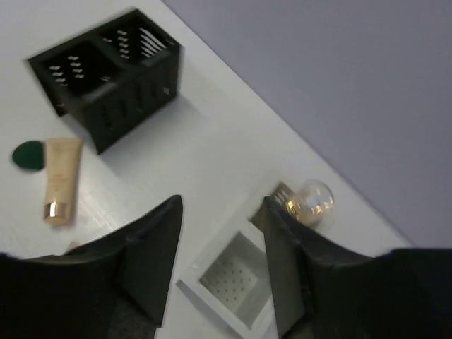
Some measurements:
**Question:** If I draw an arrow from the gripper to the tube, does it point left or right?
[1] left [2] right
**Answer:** [1] left

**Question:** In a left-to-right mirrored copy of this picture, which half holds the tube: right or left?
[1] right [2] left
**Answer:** [1] right

